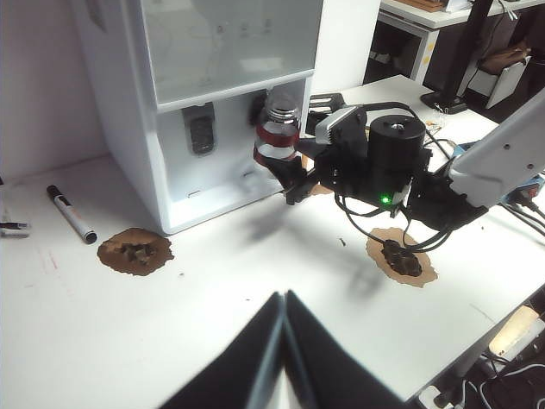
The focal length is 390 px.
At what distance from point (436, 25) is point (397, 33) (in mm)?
424

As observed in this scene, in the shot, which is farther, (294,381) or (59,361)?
(59,361)

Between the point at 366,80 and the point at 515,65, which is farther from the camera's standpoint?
the point at 515,65

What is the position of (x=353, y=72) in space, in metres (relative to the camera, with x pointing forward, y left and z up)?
(1.001, -0.209, 0.339)

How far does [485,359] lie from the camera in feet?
3.075

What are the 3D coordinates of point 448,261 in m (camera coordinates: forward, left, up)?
(0.580, -0.264, -0.085)

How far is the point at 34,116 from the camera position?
649 mm

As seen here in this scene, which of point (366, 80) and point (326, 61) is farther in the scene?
point (366, 80)

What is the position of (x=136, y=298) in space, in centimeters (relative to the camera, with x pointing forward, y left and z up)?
(52.2, 17.9, -12.4)

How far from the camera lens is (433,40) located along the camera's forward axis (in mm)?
1470

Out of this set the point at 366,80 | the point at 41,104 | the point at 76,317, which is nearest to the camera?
the point at 76,317

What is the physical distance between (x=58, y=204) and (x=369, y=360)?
20.69 inches

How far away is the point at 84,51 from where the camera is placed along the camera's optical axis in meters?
0.602

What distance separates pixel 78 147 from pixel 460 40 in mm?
861

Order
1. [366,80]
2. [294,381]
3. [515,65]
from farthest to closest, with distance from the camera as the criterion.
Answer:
[515,65]
[366,80]
[294,381]

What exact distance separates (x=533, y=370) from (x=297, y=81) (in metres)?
0.897

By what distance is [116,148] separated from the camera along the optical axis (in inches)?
26.39

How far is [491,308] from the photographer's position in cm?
52.3

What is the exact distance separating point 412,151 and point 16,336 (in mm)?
513

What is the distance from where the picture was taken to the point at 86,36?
565 millimetres

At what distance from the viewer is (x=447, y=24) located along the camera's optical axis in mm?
1413

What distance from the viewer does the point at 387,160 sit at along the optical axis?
16.90 inches

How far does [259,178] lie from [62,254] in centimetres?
32.0
